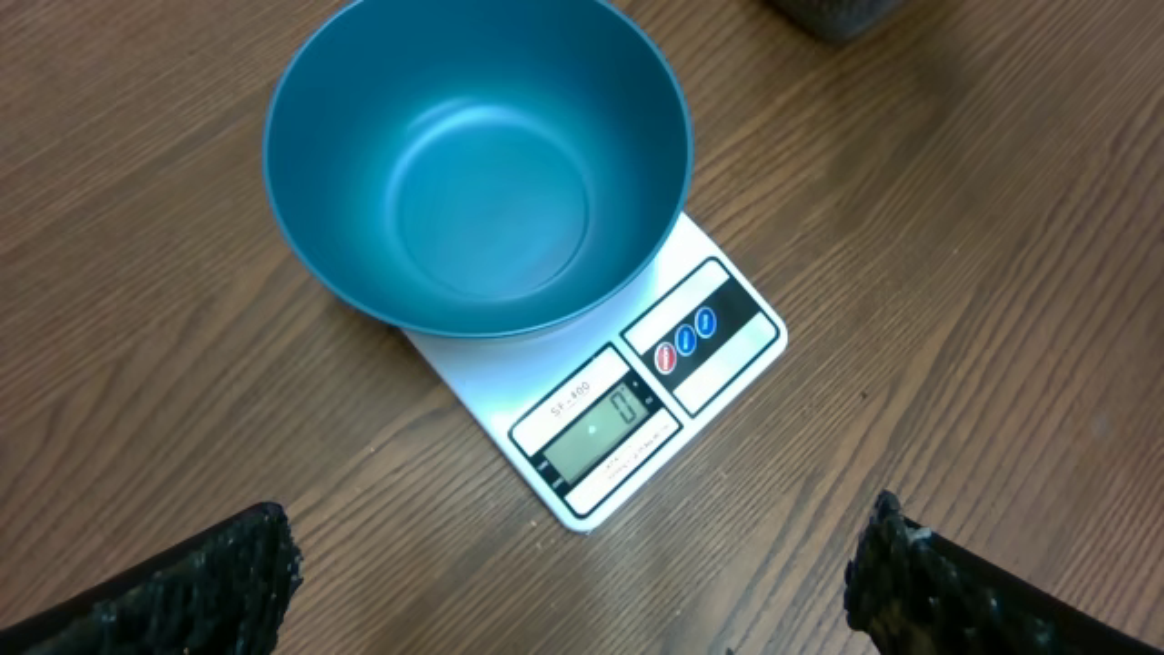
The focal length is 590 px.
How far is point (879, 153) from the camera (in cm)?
36.2
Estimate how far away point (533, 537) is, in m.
0.284
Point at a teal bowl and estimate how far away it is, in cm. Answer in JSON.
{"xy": [479, 135], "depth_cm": 30.2}
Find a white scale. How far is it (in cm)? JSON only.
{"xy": [592, 393], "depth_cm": 28.7}
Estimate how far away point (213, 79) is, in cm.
34.9
